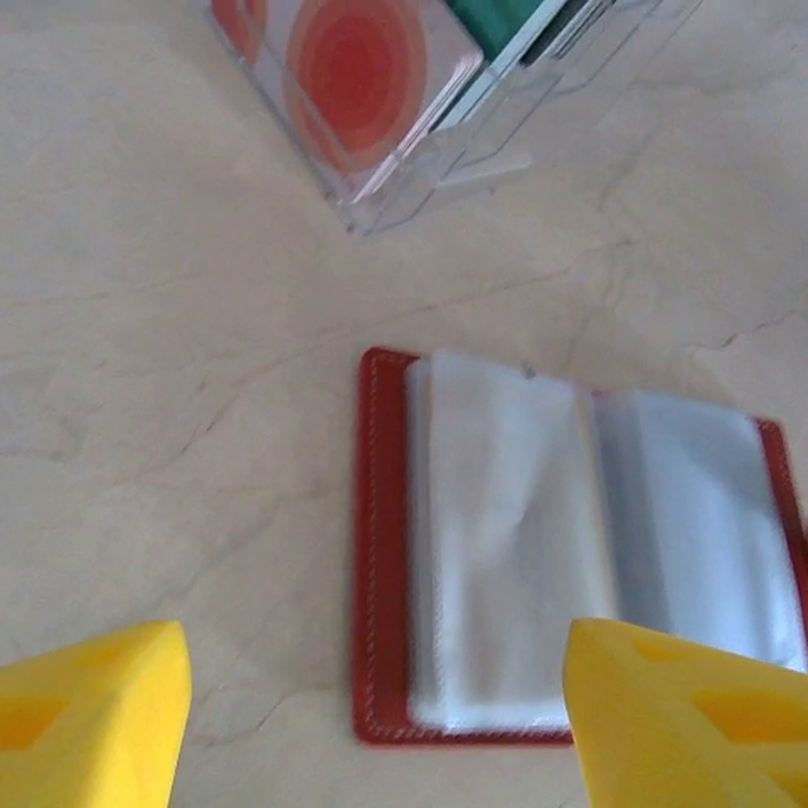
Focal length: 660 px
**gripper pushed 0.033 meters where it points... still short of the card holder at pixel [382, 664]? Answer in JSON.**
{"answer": true}

